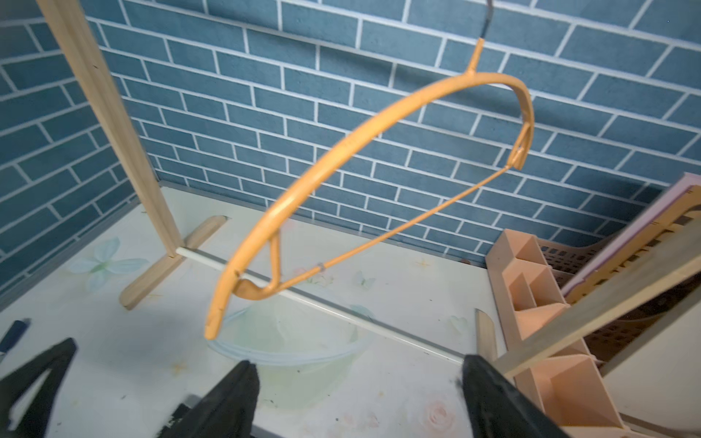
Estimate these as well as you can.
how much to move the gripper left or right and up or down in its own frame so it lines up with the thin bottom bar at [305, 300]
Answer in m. left 0.094 and down 0.233
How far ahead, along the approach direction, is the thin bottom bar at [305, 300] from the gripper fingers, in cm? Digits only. 29.5
